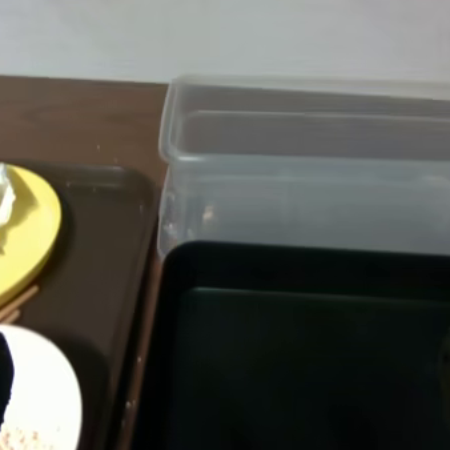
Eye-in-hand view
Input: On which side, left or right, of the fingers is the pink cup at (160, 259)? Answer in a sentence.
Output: I can't see the pink cup here.
